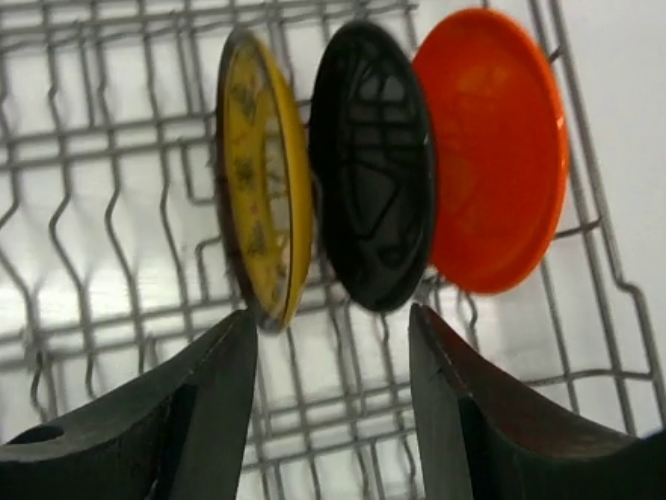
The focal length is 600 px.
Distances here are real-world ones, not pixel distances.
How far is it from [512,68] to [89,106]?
24.7cm

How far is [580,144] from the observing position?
40.2 cm

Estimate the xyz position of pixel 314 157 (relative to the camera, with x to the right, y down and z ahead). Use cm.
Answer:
(-1.0, -5.4, 35.4)

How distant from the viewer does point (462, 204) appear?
0.325 m

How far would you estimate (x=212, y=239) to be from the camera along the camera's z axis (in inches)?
14.44

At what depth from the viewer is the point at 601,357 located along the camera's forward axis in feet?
1.277

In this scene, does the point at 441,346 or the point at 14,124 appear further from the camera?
the point at 14,124

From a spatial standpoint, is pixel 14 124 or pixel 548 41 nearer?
pixel 14 124

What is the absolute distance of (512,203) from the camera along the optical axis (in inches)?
11.38

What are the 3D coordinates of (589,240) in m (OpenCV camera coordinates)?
(0.174, -0.006, 0.396)

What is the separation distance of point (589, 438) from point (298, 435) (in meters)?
0.309

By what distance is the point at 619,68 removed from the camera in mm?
420

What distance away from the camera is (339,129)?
0.325m

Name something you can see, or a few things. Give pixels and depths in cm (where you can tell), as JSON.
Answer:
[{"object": "yellow plate", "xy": [263, 200]}, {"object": "dish rack", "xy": [20, 148], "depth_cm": 35.8}]

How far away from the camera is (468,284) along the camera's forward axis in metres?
0.324

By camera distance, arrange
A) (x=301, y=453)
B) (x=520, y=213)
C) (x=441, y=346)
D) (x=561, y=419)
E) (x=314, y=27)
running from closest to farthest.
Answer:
(x=561, y=419) → (x=441, y=346) → (x=520, y=213) → (x=301, y=453) → (x=314, y=27)

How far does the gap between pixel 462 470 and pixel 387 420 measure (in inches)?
12.24
